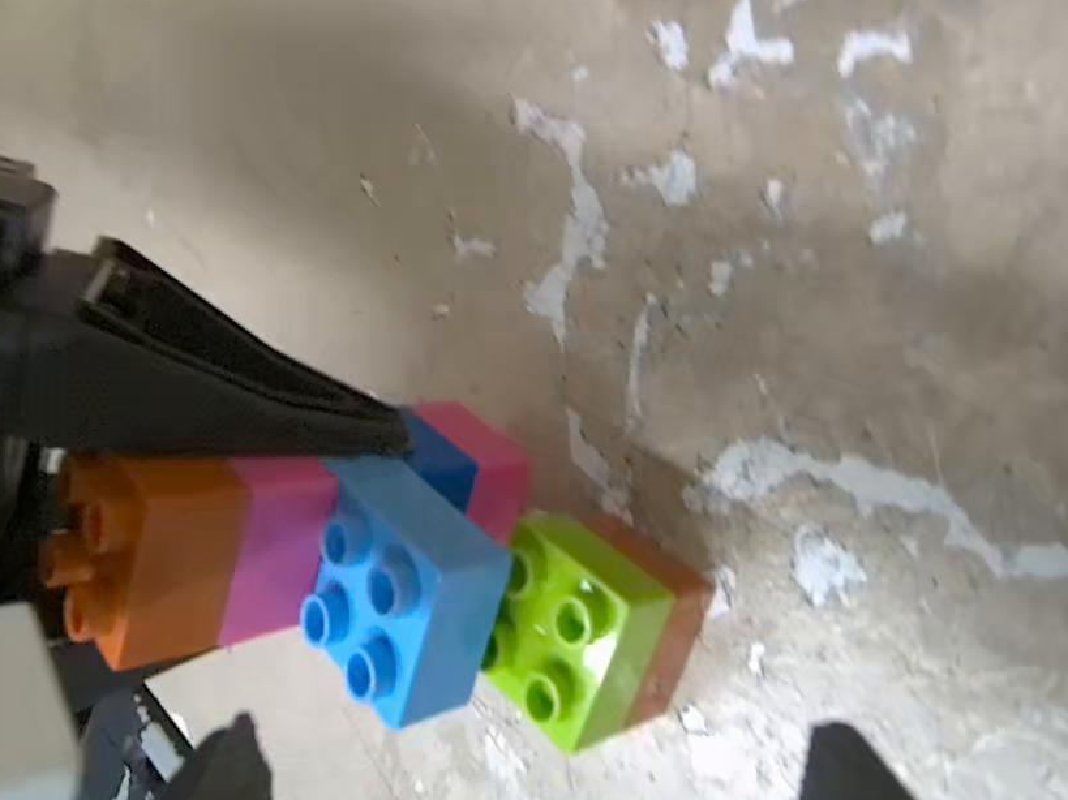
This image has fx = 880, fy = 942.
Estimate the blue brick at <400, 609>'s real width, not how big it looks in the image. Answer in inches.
1.5 inches.
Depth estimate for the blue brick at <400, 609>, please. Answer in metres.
0.158 metres.
